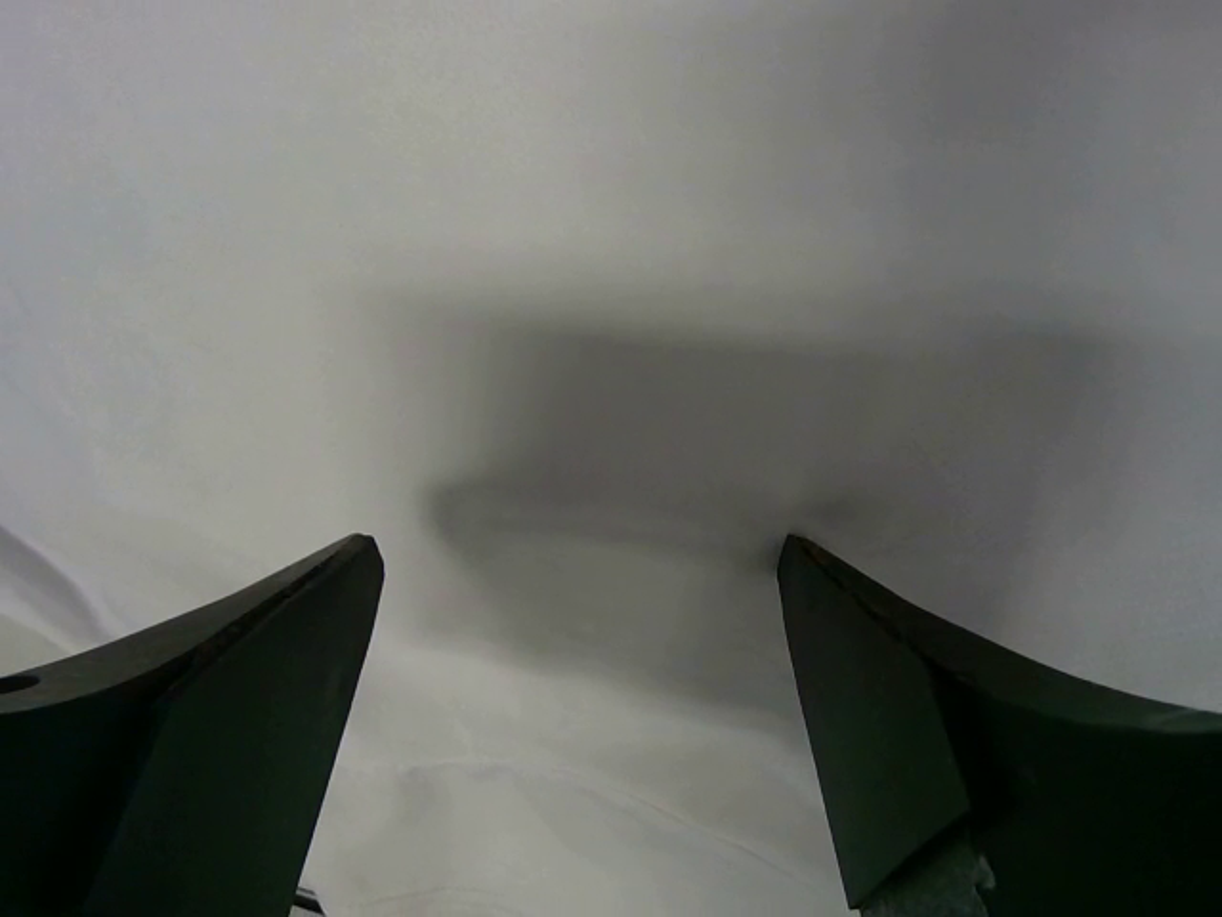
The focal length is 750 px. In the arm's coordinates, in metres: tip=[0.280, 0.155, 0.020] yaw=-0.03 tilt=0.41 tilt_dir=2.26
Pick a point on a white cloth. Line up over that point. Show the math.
White cloth: at (583, 297)
Going straight down, the gripper lands at: (596, 520)
Offset right in the image ≈ -0.001 m
Offset up in the image ≈ 0.049 m
Image right, in the arm's axes = (cos(yaw), sin(yaw)) = (cos(-0.03), sin(-0.03)) = (1.000, -0.030)
Image up, in the arm's axes = (-sin(yaw), cos(yaw)) = (0.030, 1.000)
Move = offset right × image right + offset up × image up = -0.001 × (1.000, -0.030) + 0.049 × (0.030, 1.000) = (0.000, 0.049) m
Goal = tip + move = (0.280, 0.155) + (0.000, 0.049) = (0.280, 0.204) m
Distance to move = √(0.000² + 0.049²) = 0.049 m
Lined up before moving (within 0.02 m)? 0.049 ≥ 0.02, so no
